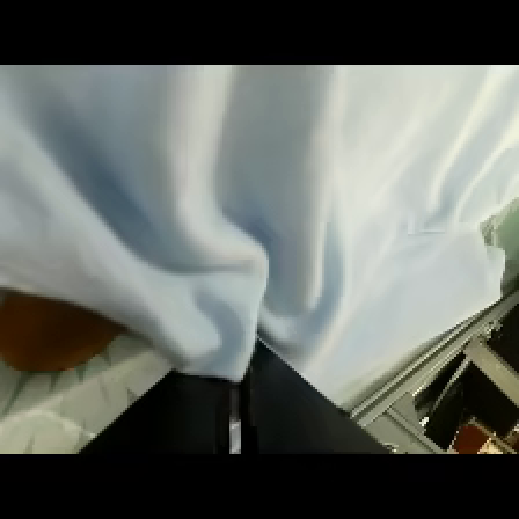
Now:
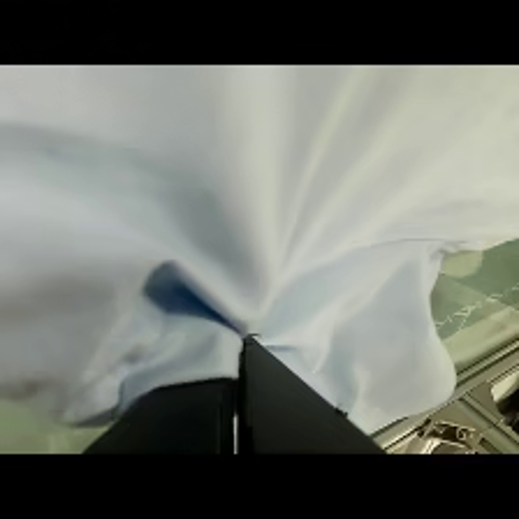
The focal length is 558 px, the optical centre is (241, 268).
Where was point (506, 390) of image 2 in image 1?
[424, 388]
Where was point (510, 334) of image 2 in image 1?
[430, 344]
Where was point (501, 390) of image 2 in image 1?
[420, 389]
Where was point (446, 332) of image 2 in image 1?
hidden
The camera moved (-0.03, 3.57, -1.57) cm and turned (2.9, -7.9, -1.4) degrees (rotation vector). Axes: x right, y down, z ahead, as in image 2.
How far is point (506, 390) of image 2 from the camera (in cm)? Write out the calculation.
In image 1: (424, 388)
Lens distortion: small
With the camera's turn undone = (424, 388) rotated by (-2.9, 7.9, 1.4) degrees = (513, 432)
Shift in y = 432 - 390 = 42 px
Pixels from centre = 432 - 268 = 164 px
Depth = (focal length * move down - pixels from centre * move ahead) / shift = (558 * 3.57 - 164 * (-1.57)) / 42 = (1992.06 - (-257.48)) / 42 = 2249.54 / 42 = 53.6 cm
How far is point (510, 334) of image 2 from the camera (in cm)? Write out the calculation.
In image 1: (430, 344)
Lens distortion: small
With the camera's turn undone = (430, 344) rotated by (-2.9, 7.9, 1.4) degrees = (520, 384)
Shift in y = 384 - 334 = 50 px
Pixels from centre = 384 - 268 = 116 px
Depth = (focal length * move down - pixels from centre * move ahead) / shift = (558 * 3.57 - 116 * (-1.57)) / 50 = (1992.06 - (-182.12)) / 50 = 2174.18 / 50 = 43.5 cm
